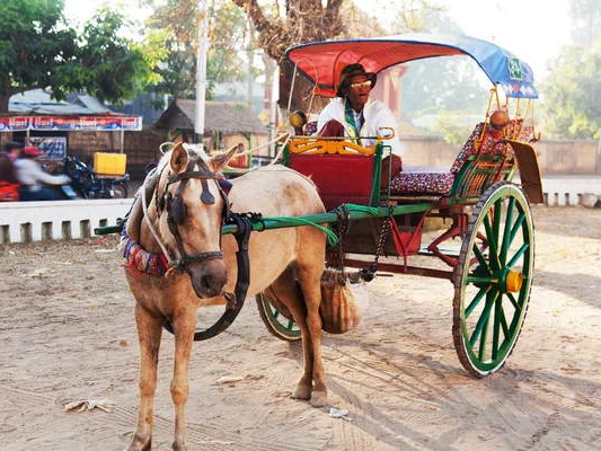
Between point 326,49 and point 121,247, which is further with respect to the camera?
point 326,49

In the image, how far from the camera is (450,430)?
459 centimetres

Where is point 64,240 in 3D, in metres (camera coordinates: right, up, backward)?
(-3.53, -0.23, -11.02)

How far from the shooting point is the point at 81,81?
1883cm

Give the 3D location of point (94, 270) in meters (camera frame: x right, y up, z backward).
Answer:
(-2.61, -0.56, -9.28)

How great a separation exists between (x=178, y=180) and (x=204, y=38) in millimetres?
12703

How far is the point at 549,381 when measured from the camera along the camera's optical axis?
5.54 meters

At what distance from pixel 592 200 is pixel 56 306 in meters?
14.2

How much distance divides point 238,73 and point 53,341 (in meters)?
25.2

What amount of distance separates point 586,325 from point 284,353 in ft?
10.4

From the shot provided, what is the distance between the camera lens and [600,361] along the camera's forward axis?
604 cm

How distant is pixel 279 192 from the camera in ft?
15.8

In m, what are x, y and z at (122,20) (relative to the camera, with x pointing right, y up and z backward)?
(-4.76, 5.47, -19.62)

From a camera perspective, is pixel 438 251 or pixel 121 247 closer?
pixel 121 247

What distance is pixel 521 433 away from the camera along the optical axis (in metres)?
4.54

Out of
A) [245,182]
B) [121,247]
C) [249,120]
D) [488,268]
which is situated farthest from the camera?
[249,120]

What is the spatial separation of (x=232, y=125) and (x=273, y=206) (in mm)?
20293

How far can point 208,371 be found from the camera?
18.3 ft

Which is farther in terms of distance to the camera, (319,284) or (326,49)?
(326,49)

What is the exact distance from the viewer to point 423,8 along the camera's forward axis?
1298 cm

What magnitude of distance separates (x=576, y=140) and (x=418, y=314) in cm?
3291

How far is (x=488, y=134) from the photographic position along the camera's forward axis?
5780mm

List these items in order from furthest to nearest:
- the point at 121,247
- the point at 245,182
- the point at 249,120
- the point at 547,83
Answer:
the point at 547,83 > the point at 249,120 > the point at 245,182 > the point at 121,247
